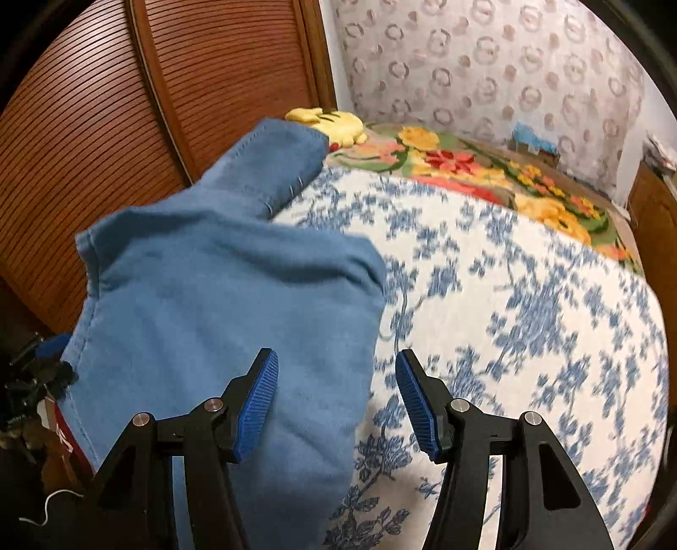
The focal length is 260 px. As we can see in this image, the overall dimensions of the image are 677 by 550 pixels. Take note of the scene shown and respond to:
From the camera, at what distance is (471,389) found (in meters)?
0.187

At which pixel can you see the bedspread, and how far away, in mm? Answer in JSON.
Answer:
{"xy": [529, 317], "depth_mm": 217}

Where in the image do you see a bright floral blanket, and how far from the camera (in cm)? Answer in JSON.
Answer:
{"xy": [466, 169], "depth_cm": 82.2}

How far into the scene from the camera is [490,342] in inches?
8.29

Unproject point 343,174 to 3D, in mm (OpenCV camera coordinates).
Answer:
(18, -198, 417)

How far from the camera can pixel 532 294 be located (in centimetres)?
23.2

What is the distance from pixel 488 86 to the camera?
1.143m

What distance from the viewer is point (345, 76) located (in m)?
1.608

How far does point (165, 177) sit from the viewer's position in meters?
0.644

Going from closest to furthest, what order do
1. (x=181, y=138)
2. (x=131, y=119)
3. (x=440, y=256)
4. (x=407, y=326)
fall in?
(x=407, y=326) < (x=440, y=256) < (x=131, y=119) < (x=181, y=138)

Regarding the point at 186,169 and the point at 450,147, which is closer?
the point at 186,169

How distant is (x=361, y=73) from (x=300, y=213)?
6.411 ft

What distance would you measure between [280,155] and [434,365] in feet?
1.181

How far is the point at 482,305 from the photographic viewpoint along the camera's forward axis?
0.233m

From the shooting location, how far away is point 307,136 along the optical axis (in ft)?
1.276

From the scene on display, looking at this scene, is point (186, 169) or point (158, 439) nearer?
point (158, 439)

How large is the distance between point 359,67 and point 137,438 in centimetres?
225.6

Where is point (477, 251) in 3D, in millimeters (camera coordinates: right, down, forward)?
(162, -49, 273)

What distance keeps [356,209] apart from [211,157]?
0.669 metres

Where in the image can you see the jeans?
[212,296]
